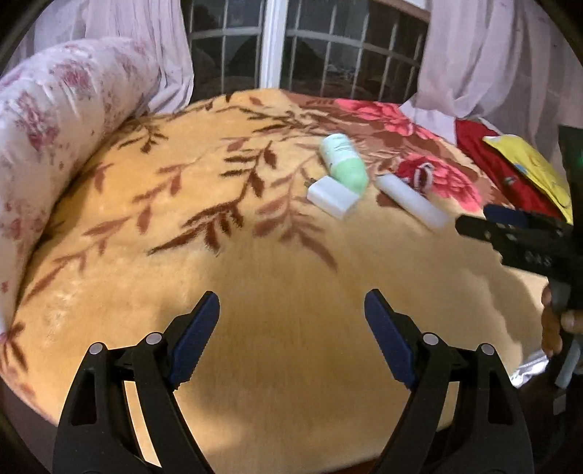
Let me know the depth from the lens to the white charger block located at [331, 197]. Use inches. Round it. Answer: approx. 10 inches
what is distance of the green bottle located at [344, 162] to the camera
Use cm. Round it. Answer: approx. 26 centimeters
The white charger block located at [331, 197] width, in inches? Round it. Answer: approx. 2 inches
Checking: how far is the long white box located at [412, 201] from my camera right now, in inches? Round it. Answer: approx. 11 inches
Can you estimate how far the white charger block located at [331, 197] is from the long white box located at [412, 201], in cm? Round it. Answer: approx. 12 centimeters
